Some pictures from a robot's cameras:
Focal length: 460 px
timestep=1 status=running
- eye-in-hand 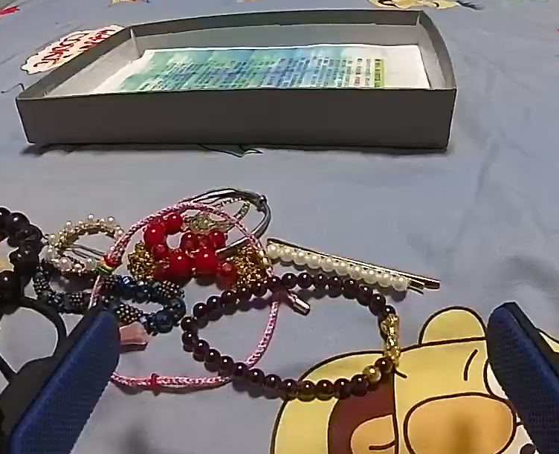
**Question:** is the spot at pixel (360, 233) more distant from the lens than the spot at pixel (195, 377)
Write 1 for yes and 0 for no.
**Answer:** 1

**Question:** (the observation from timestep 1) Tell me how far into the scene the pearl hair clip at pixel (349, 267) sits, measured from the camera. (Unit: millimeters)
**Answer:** 171mm, roughly.

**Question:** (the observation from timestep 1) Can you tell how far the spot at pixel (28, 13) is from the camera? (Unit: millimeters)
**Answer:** 702mm or so.

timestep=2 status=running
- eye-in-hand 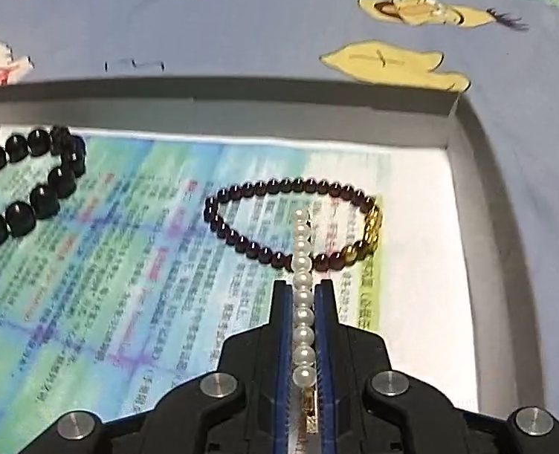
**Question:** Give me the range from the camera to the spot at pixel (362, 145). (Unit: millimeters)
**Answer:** About 222mm from the camera.

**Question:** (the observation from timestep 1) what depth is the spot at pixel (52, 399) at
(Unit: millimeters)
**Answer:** It's 77mm away.

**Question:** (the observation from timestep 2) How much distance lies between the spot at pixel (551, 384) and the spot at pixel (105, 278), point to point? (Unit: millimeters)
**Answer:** Around 172mm.

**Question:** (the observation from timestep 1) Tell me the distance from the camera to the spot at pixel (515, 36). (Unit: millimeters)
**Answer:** 421mm.

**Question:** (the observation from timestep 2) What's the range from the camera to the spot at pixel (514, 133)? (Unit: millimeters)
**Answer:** It's roughly 232mm from the lens.

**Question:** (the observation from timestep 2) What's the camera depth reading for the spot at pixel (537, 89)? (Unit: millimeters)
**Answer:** 272mm or so.

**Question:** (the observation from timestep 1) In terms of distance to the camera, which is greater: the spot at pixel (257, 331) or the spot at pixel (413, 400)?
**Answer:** The spot at pixel (257, 331) is further.

